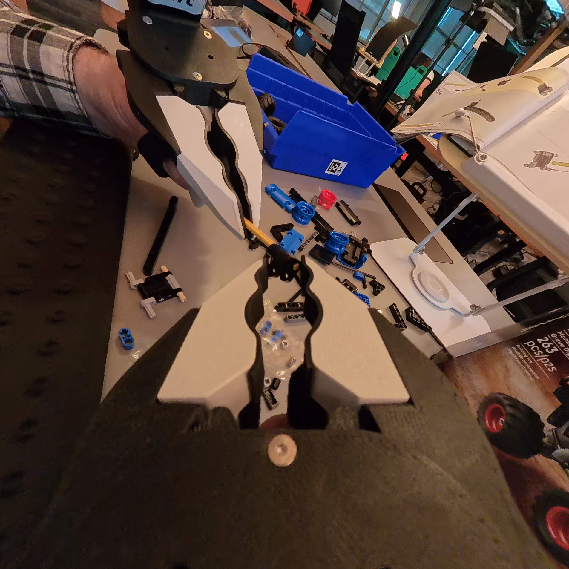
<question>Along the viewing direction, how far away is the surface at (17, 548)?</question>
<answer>0.102 m.</answer>
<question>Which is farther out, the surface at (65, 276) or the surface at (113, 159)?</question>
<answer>I think the surface at (113, 159).</answer>
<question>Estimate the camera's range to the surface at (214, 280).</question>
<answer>Estimated at 0.246 m.</answer>
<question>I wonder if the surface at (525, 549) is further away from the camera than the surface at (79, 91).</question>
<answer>No</answer>
